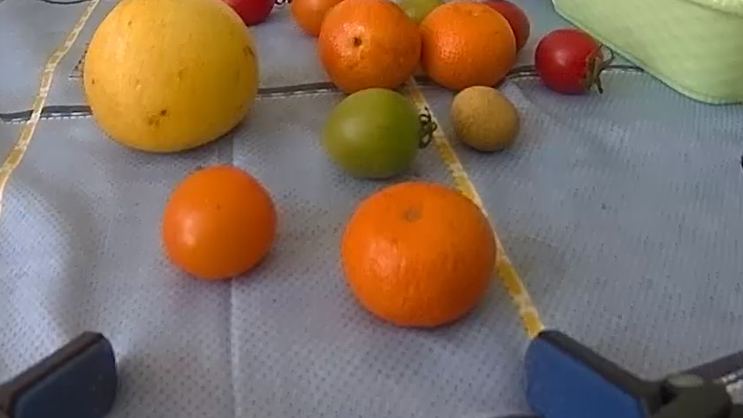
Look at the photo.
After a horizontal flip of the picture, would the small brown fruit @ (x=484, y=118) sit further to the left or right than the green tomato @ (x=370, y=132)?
left

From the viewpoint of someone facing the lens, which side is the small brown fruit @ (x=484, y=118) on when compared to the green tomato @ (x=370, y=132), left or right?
left

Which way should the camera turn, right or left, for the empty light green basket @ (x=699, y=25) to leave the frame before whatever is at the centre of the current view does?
left

